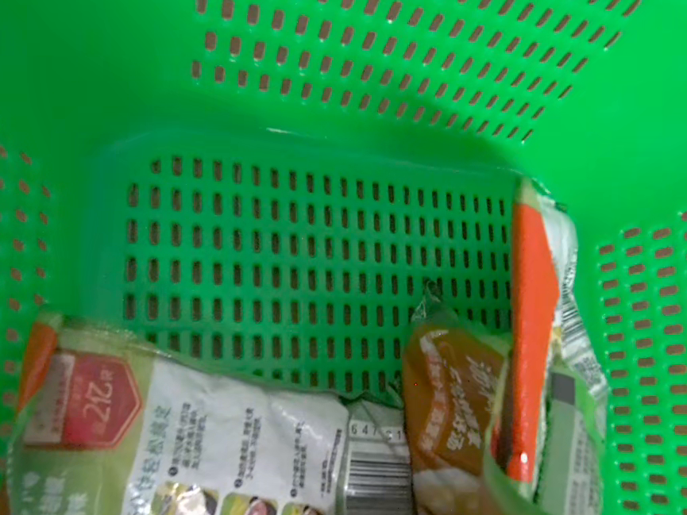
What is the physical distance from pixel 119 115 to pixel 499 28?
0.119m

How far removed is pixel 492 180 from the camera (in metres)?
0.226

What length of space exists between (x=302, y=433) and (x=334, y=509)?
0.024 meters

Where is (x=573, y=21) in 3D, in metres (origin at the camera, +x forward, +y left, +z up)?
(0.163, -0.070, 0.066)

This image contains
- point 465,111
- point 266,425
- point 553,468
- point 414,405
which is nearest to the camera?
point 553,468

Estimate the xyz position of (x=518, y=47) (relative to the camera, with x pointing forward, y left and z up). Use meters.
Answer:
(0.172, -0.056, 0.062)

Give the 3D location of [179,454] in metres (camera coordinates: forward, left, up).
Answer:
(0.142, 0.043, -0.049)

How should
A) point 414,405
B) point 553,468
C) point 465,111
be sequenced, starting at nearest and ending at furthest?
1. point 553,468
2. point 414,405
3. point 465,111

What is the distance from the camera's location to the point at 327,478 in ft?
0.519

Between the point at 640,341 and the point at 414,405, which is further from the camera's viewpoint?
the point at 640,341

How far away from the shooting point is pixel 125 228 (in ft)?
0.588

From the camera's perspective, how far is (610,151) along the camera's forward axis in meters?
0.199

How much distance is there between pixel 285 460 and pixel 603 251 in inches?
6.05

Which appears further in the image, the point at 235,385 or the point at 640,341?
the point at 640,341

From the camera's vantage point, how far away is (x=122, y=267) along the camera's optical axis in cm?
17.6

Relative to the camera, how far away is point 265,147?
198 mm

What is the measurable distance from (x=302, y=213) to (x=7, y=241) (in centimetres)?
8.8

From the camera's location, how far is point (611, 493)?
200mm

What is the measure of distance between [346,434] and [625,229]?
136mm

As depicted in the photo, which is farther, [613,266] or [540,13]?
[613,266]

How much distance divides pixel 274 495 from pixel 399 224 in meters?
0.105

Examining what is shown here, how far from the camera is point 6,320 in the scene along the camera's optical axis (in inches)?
5.59

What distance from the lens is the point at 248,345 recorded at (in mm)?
182
